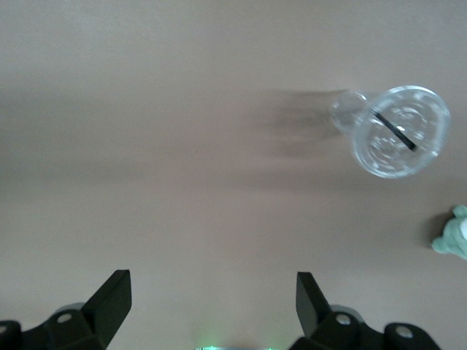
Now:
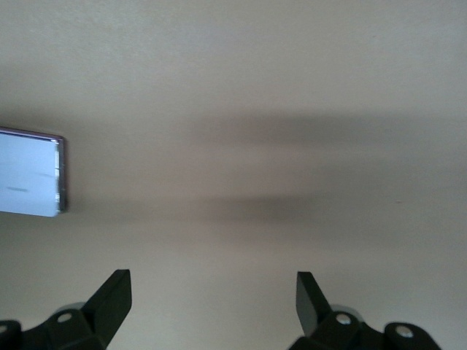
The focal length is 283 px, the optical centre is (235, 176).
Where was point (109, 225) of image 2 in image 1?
out of view
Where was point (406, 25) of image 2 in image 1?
[171, 26]
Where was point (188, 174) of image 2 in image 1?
[41, 126]
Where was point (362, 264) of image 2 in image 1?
[177, 197]
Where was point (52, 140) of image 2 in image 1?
out of view
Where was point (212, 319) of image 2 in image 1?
[78, 235]
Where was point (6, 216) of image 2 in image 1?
out of view
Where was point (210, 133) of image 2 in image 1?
[50, 97]
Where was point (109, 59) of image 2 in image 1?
out of view
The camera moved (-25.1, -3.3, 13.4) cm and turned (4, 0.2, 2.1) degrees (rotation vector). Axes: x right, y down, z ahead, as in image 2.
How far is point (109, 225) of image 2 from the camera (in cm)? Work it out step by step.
Same point in image 1: out of view, so can't triangulate
Depth ≈ 31.4 cm
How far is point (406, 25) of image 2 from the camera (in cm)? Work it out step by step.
Same point in image 1: (171, 26)
Lens distortion: small
Corrected for the turn = (171, 26) rotated by (-4, -0.2, -2.1) degrees = (167, 53)
Parallax in x = 167 - 406 = -239 px
Pixels from centre = 167 - 235 = -68 px
Depth = (focal length · move right - pixels from centre · move ahead) / parallax = (283 · (-25.1) - (-68) · 13.4) / (-239) = (-7103.3 - (-911.2)) / (-239) = -6192.1 / (-239) = 25.9 cm
